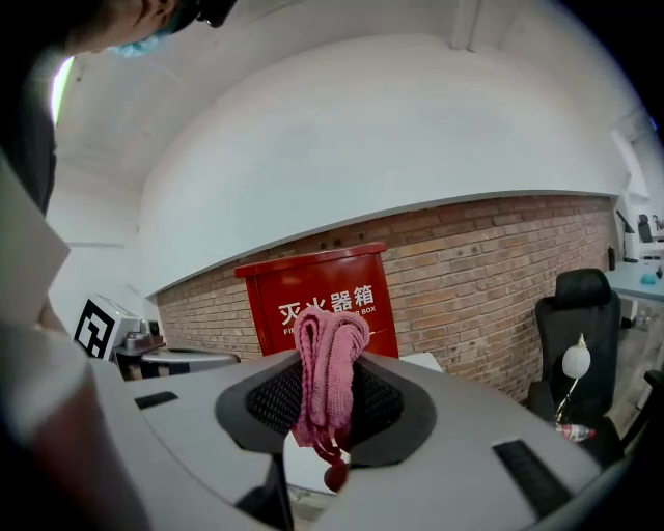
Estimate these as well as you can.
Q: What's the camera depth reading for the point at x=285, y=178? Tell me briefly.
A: I'd estimate 69.2 cm.
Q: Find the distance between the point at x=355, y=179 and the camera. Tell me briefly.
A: Depth: 60.7 cm.
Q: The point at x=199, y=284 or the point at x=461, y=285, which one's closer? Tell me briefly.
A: the point at x=461, y=285
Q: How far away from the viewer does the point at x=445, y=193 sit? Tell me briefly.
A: The camera is 51.1 cm from the point at x=445, y=193.
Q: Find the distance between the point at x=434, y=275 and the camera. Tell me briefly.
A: I'd say 65.6 cm.
